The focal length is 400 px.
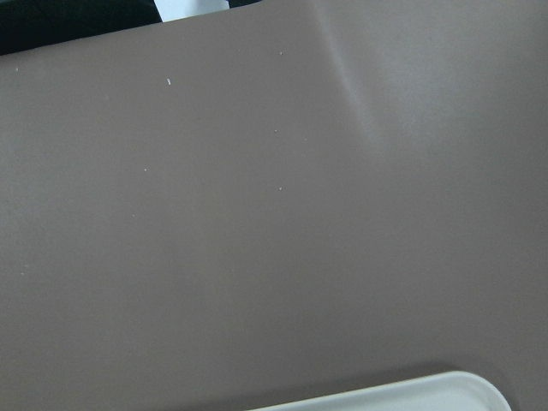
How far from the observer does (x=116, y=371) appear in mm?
311

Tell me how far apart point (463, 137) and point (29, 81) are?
0.427 meters

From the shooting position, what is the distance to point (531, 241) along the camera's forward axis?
330mm

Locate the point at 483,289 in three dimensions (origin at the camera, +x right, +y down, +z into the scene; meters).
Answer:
(0.168, 0.066, 0.319)

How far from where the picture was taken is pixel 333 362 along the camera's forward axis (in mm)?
307

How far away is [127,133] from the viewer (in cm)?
37.8

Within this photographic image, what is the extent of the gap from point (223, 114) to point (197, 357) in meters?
0.218

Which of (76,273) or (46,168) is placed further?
(46,168)

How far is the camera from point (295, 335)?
0.314m

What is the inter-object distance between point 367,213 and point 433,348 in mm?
117

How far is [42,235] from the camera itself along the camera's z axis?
1.146 ft

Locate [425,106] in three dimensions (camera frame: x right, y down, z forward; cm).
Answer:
(14.2, -9.5, 37.4)

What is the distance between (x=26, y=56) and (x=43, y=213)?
18.0 centimetres

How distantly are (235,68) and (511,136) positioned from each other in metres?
0.267

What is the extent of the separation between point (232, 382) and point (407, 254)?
173 mm

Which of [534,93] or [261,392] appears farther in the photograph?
[534,93]

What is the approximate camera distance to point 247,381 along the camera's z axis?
305 millimetres

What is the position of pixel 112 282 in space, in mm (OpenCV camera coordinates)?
(-136, 62, 334)

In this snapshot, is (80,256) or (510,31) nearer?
(80,256)

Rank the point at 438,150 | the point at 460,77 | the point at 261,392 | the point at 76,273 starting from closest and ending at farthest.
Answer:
1. the point at 261,392
2. the point at 76,273
3. the point at 438,150
4. the point at 460,77

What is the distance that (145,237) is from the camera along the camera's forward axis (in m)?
0.345

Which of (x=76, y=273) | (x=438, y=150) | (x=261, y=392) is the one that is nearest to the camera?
(x=261, y=392)

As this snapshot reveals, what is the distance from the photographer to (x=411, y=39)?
39.8 centimetres
